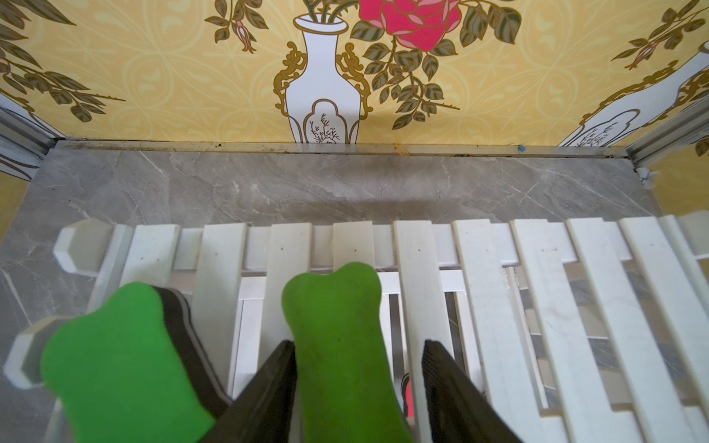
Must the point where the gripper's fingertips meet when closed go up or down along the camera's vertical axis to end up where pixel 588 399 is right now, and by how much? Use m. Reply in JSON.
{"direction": "down", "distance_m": 0.022}

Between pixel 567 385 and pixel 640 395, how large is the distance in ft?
0.10

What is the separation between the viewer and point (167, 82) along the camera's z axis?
1.217 ft

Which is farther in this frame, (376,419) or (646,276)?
(646,276)

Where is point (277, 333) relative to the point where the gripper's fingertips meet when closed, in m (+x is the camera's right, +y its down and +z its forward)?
(-0.034, -0.003, 0.011)

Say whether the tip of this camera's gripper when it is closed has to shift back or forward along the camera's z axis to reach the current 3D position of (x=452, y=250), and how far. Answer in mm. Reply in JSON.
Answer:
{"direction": "forward", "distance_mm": 30}

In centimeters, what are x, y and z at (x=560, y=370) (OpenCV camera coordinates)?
(8.8, 6.3, 10.7)

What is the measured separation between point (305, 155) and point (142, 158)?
0.29m

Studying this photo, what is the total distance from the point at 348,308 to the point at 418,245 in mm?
51

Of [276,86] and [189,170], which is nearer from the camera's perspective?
[276,86]

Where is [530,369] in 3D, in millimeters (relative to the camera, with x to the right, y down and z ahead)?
(77, 64, 110)

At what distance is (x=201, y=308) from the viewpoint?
0.11 m

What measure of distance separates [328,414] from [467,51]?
417 millimetres

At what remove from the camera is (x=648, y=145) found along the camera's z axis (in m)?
0.51

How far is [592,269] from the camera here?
0.406 feet

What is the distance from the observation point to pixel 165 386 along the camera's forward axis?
0.08 m

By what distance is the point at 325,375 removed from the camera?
0.08 metres

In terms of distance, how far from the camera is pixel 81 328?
0.284ft

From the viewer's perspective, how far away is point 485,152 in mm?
510

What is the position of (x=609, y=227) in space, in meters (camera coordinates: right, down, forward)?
(0.137, 0.007, 0.134)

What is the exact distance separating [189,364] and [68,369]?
3.8cm

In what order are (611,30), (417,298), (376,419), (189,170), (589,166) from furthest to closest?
1. (589,166)
2. (189,170)
3. (611,30)
4. (417,298)
5. (376,419)

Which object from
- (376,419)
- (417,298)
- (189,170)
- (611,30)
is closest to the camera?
(376,419)

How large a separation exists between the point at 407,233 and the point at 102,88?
521 mm

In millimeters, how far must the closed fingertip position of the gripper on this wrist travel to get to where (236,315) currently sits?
55

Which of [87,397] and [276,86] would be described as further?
[276,86]

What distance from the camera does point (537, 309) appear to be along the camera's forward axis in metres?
0.12
